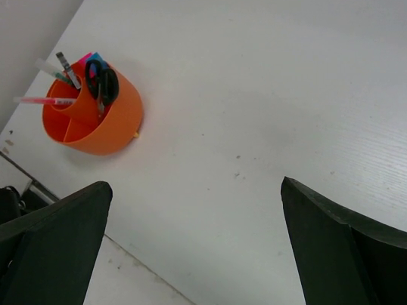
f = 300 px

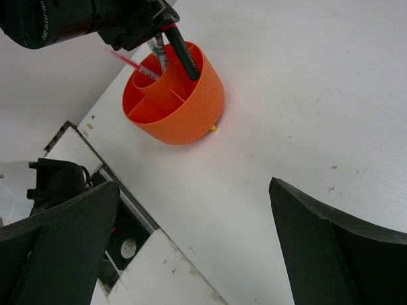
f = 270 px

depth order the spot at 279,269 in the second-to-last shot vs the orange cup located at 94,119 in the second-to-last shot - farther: the orange cup located at 94,119 in the second-to-last shot
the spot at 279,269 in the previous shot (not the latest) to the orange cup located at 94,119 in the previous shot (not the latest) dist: 346 millimeters
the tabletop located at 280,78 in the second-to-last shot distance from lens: 452 millimeters
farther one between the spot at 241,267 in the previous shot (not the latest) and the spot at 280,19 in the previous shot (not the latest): the spot at 280,19 in the previous shot (not the latest)
